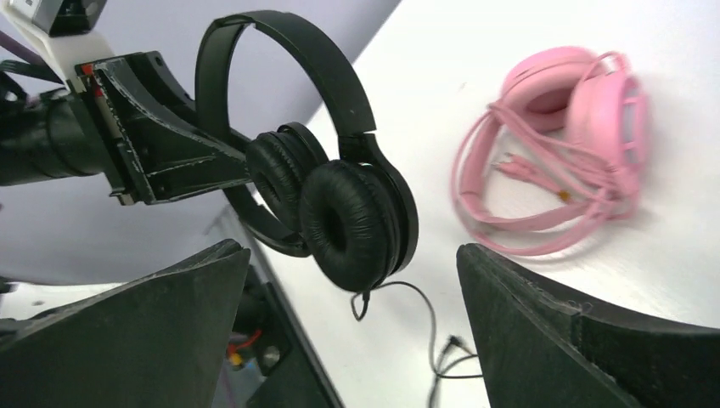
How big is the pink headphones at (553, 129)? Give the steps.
True size: about 20.4 cm
Endpoints: (536, 255), (565, 47)
Apparent size = sqrt((565 - 536)^2 + (255 - 47)^2) = 210 px
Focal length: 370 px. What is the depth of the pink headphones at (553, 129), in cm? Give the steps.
Distance = focal length * true size / apparent size = 370 * 20.4 / 210 = 35.9 cm
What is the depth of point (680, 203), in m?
0.330
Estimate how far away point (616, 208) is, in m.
0.325
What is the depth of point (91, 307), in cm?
7.3
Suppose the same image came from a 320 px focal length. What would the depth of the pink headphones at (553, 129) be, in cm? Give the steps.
Distance = focal length * true size / apparent size = 320 * 20.4 / 210 = 31.1 cm
